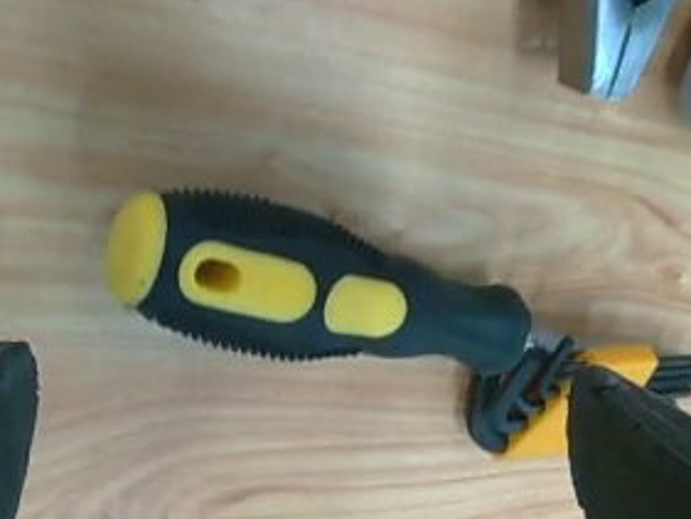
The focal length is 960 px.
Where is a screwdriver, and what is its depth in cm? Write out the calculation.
Position in the image: (254, 276)
Opposite edges: (321, 356), (351, 235)
Span in the image = √((351 - 321)² + (356 - 235)²) = 125 px
Actual span ≈ 2.1 cm
Distance = focal length · actual span / span in the image = 960 · 2.1 / 125 = 16.1 cm
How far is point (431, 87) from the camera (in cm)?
17.3
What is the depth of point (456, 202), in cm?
18.6
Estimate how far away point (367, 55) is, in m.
0.166
